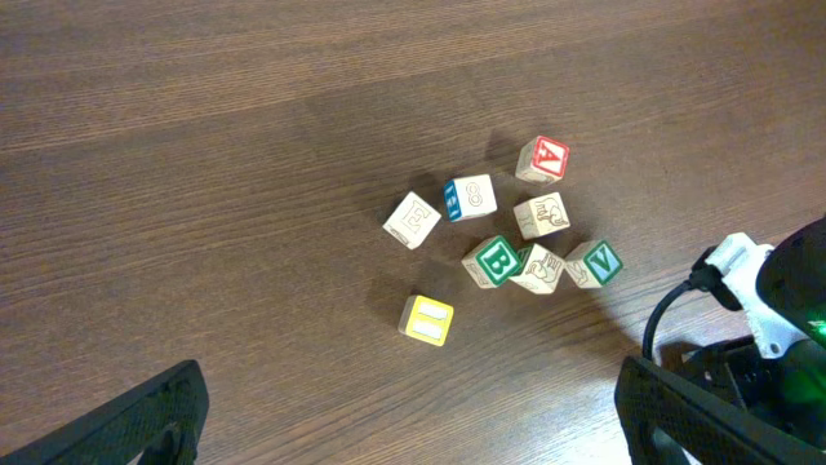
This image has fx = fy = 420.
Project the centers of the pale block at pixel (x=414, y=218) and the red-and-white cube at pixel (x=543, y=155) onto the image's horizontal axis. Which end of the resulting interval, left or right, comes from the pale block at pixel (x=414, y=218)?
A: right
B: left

B: left

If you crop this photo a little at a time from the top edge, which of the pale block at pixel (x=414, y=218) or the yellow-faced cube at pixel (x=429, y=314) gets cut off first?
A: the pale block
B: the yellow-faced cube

A: the pale block

